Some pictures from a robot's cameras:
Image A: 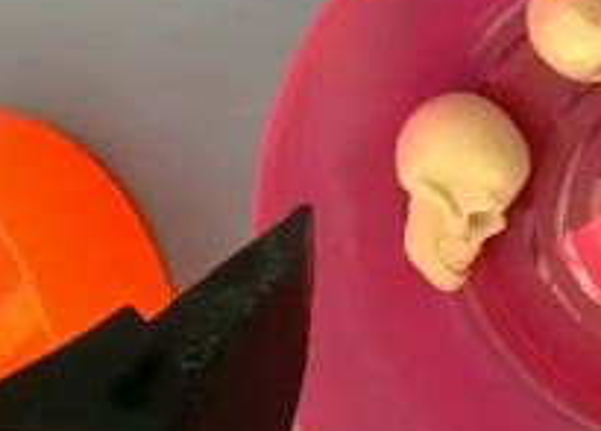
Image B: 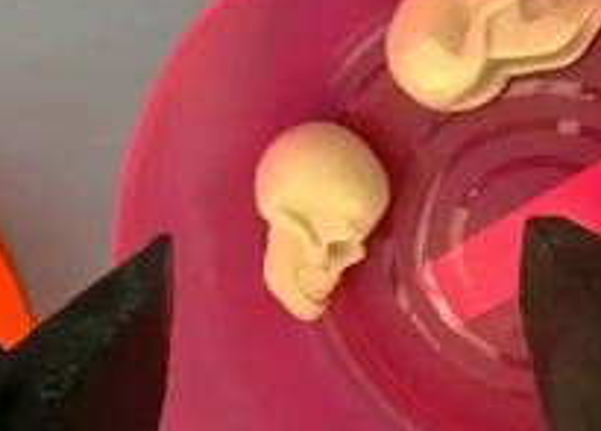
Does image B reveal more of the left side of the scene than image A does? no
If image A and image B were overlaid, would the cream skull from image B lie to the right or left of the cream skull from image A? left
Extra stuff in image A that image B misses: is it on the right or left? left
